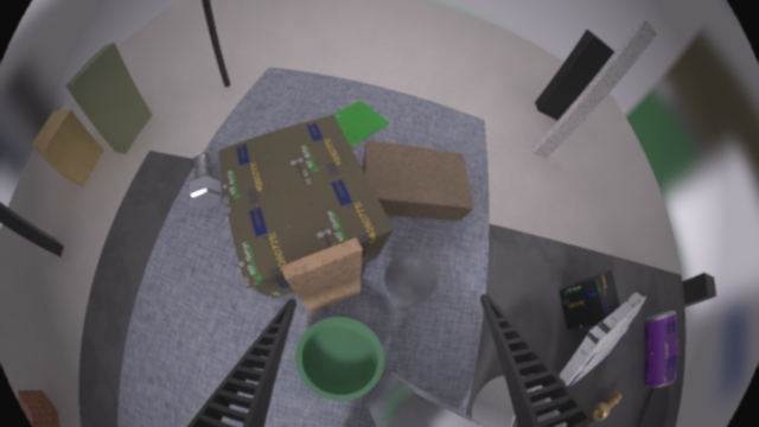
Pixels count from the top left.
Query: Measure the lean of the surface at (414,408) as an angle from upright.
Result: 90°
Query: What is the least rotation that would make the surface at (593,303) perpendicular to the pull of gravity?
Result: 90°
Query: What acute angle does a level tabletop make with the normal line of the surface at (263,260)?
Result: 90°
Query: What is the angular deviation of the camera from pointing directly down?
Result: 27°
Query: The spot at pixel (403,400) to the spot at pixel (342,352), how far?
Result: 76 millimetres
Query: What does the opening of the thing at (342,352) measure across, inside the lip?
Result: 54 millimetres
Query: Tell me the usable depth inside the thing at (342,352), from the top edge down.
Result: 21 millimetres
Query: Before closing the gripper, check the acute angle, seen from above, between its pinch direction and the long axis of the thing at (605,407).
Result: 6°
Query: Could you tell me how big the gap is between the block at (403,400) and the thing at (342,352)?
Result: 8 millimetres
